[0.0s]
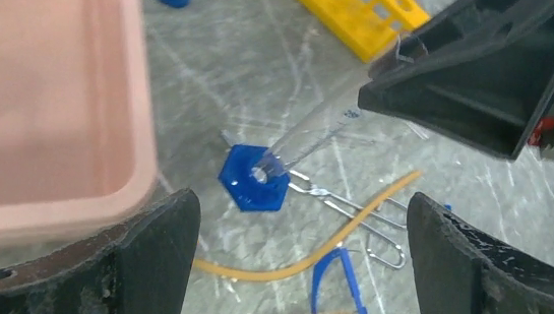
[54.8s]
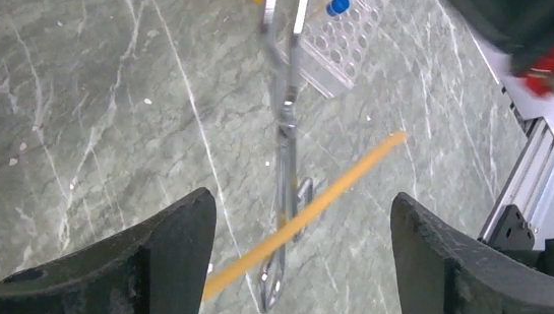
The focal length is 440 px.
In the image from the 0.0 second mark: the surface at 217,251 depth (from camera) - 39.5 centimetres
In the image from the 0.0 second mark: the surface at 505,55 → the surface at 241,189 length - 19.8 centimetres
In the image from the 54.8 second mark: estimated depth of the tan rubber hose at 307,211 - 39.0 centimetres
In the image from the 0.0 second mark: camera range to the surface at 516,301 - 6.4 centimetres
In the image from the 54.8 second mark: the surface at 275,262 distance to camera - 36.6 centimetres
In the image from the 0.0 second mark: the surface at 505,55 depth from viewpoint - 16.7 centimetres
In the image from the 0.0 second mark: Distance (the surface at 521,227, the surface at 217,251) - 41.2 centimetres
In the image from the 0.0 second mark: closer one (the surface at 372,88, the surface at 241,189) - the surface at 372,88
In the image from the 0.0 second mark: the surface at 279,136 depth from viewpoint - 46.7 centimetres
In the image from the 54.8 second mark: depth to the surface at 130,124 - 32.3 centimetres
